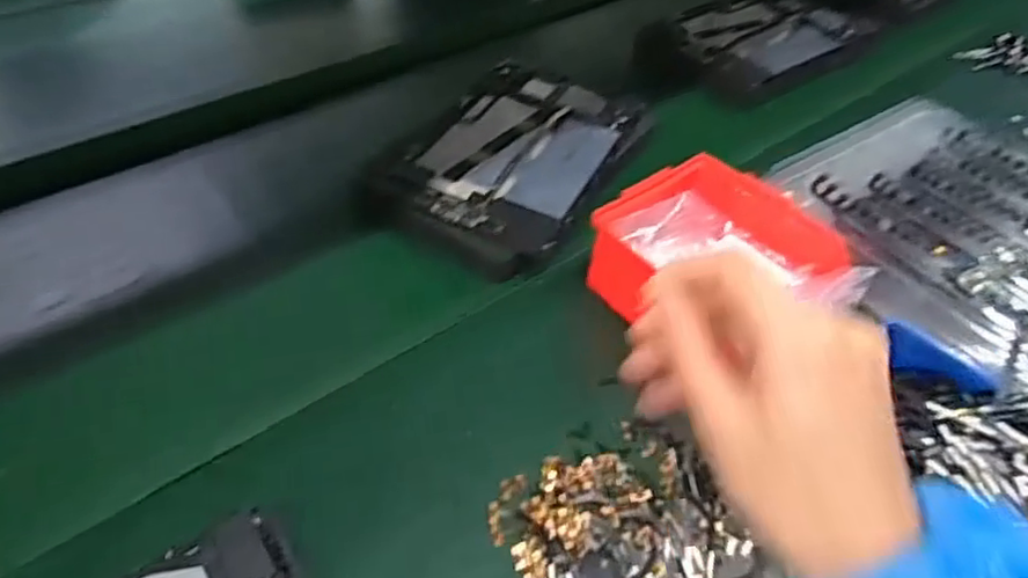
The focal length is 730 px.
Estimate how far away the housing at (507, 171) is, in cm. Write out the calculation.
Endpoints: (369, 210), (649, 122)
Physical size: about 25.1 cm
Apparent size = sqrt((649 - 369)^2 + (210 - 122)^2) = 294 px
Depth = focal length * physical size / apparent size = 730 * 25.1 / 294 = 62.3 cm
